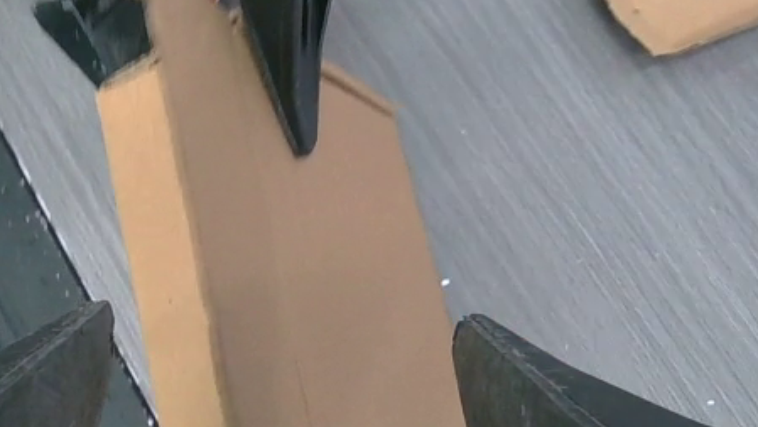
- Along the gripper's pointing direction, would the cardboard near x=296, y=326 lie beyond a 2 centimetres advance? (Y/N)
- Y
